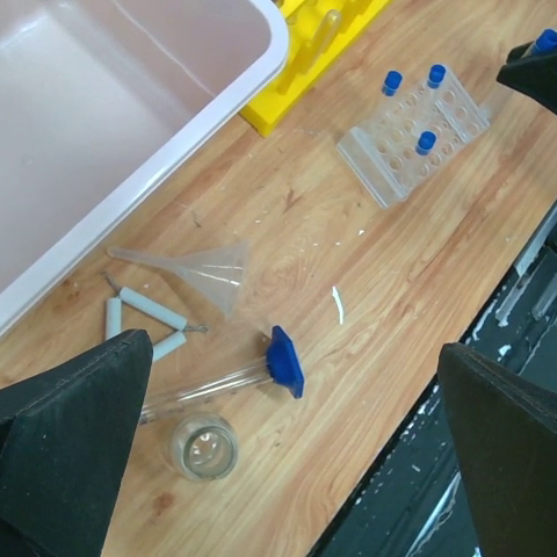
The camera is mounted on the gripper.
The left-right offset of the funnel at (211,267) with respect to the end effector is 7.0 cm to the left.
